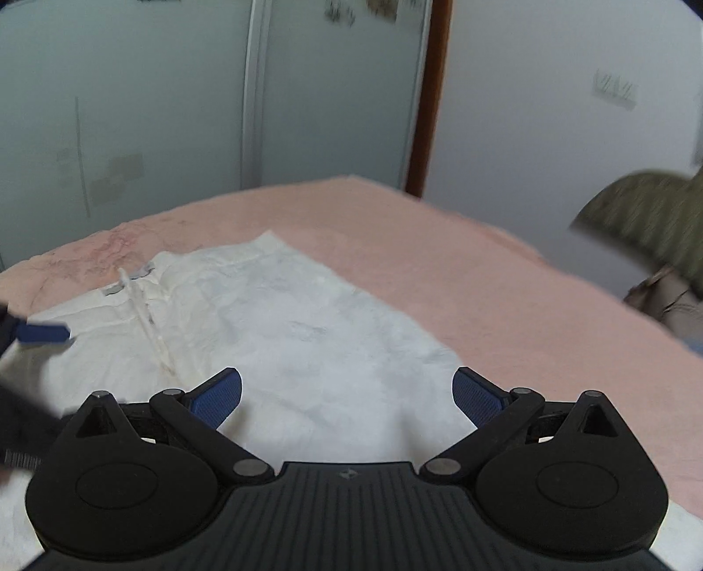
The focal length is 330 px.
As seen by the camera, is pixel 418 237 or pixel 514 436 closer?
pixel 514 436

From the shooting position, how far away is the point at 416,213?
516 millimetres

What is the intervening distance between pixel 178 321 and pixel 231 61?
0.76m

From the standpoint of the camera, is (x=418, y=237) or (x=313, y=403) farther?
(x=418, y=237)

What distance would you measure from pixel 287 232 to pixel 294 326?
0.22 meters

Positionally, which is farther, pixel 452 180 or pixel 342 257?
pixel 452 180

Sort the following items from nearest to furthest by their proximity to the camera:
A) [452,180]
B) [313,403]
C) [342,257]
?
[313,403] → [342,257] → [452,180]

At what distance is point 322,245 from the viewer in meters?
0.40

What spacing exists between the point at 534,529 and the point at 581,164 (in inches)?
47.67

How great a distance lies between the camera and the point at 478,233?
18.93 inches

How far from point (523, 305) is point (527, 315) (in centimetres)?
1.8

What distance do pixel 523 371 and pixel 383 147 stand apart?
1.09 m

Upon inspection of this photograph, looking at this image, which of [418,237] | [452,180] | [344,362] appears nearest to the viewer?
[344,362]

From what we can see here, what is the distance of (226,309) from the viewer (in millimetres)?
232

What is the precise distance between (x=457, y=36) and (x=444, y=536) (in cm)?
150.0

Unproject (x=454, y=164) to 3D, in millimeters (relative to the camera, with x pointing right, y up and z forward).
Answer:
(419, 540, 1226)

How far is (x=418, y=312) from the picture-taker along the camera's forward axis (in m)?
0.32

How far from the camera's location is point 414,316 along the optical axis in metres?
0.32

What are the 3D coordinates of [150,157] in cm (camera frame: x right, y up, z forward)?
(-47.1, 32.6, 62.1)

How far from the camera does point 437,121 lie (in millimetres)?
1207

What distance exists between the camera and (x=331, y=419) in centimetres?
17.1

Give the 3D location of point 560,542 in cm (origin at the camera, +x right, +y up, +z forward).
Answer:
(3.3, -3.9, 3.3)

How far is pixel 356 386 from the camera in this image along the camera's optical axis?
0.19 metres
